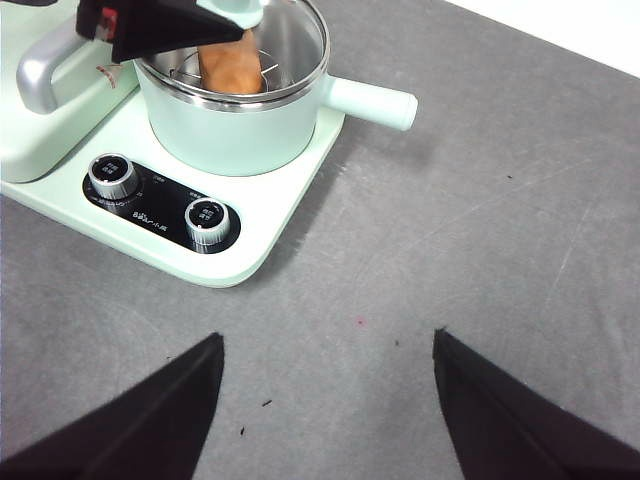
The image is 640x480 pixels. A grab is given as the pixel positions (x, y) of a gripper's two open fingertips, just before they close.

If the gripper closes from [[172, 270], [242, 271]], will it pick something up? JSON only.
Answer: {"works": false, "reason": "misses"}

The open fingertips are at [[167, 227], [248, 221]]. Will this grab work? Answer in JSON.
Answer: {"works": true}

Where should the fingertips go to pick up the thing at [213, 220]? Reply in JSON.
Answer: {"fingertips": [[173, 229], [242, 221]]}

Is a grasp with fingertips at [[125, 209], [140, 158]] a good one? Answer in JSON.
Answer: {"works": false, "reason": "slips"}

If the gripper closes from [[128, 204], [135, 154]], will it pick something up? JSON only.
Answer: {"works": false, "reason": "blocked"}

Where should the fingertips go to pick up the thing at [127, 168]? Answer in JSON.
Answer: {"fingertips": [[81, 160], [149, 205]]}

